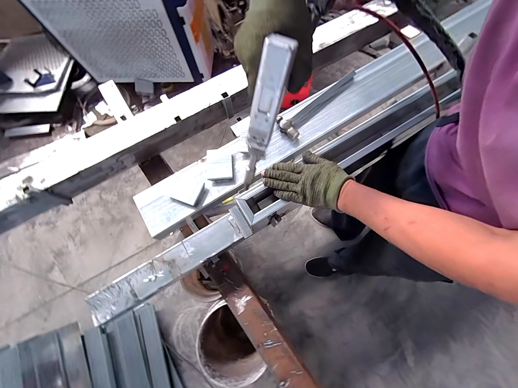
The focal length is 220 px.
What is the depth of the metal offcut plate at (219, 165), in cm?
67.4
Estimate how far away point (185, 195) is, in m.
0.640
